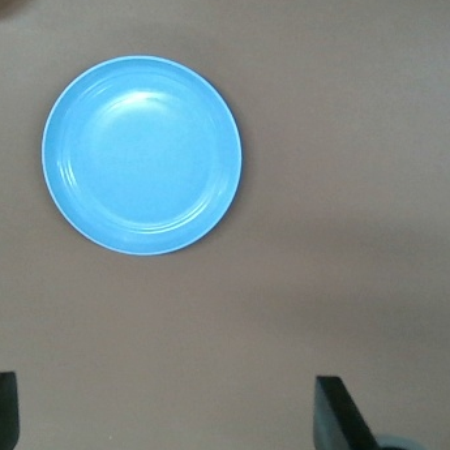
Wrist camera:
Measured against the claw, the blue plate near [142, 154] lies left.
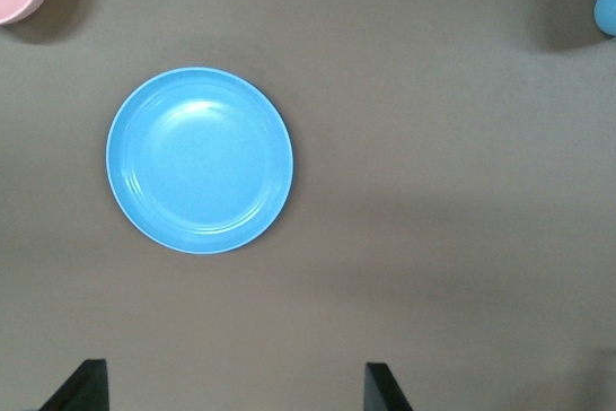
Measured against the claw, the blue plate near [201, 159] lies left.
